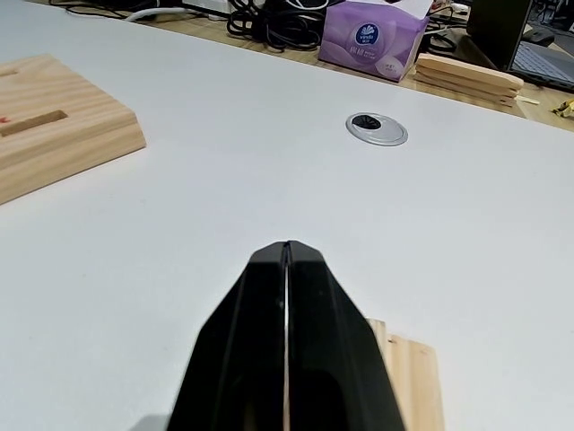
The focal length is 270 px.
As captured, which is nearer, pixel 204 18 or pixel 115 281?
pixel 115 281

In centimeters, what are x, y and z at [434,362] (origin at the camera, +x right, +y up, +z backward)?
(6.1, -5.4, -11.2)

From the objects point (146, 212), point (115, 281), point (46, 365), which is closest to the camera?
point (46, 365)

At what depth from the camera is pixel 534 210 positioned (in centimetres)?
20.0

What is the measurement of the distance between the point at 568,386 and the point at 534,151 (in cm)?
23.6

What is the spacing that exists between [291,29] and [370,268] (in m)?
0.42

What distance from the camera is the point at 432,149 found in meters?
0.24

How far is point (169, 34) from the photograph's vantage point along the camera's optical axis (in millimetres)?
360

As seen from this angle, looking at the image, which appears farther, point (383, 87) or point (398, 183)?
point (383, 87)

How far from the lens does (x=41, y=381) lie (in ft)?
0.32

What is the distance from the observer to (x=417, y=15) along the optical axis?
1.125 ft

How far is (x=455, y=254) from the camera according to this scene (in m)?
0.16

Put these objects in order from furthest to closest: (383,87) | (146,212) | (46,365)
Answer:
(383,87) > (146,212) > (46,365)

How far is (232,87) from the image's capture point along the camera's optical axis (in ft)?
0.91

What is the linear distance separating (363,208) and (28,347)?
18.0 centimetres

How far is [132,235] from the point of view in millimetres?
147

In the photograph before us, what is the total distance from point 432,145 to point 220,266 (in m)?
0.22

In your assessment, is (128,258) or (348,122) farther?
(348,122)

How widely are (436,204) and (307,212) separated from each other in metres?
0.10

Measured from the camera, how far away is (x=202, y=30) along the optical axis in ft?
1.37

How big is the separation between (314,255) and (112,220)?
4.99 inches

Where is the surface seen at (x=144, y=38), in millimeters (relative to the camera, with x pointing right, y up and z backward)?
(-178, 242, -340)

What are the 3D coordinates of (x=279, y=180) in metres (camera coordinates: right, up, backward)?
(-0.005, 0.036, -0.191)
